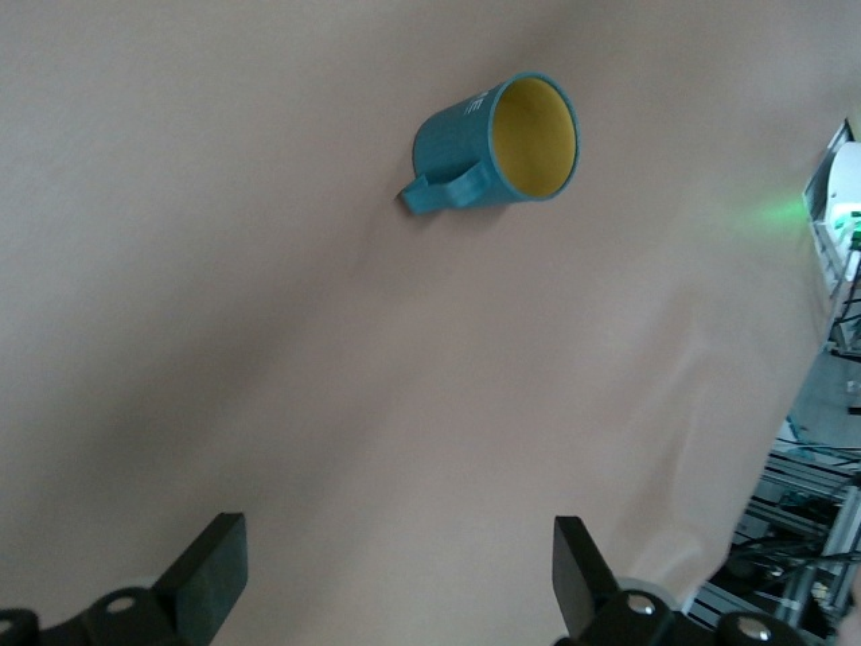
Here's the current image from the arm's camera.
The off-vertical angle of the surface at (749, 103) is 90°.
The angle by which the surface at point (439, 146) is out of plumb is 2°.
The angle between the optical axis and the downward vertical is 34°.
